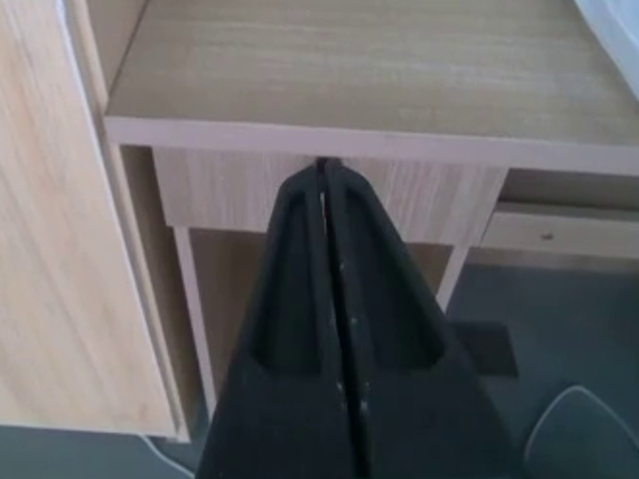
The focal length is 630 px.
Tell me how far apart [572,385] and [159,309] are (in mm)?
631

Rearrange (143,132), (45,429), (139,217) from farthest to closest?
(45,429) → (139,217) → (143,132)

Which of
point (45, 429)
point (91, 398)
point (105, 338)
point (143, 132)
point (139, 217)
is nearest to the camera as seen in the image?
point (143, 132)

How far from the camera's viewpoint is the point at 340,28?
48.9 centimetres

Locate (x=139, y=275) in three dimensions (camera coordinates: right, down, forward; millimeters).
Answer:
(-157, 32, 551)

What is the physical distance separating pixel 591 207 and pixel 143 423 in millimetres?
538

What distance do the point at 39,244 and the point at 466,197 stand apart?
1.108 ft

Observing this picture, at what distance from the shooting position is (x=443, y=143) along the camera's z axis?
0.428 m

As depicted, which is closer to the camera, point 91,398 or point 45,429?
point 91,398

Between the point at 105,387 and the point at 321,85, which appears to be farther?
the point at 105,387

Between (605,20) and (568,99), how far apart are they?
0.057m

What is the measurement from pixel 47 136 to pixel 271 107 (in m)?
0.154

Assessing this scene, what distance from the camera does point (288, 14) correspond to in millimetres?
495

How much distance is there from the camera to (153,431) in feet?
2.544

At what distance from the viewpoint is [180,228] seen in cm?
52.4

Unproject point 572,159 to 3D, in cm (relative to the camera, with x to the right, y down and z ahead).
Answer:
(16.3, -5.2, 43.8)

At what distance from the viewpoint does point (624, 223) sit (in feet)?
1.658

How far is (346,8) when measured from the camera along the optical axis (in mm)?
504

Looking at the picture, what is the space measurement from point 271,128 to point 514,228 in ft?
0.692

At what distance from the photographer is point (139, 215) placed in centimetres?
50.5

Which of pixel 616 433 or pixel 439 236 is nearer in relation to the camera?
pixel 439 236

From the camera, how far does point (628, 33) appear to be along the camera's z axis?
0.421 m

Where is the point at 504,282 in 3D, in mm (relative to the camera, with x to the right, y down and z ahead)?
(286, 69, 1045)
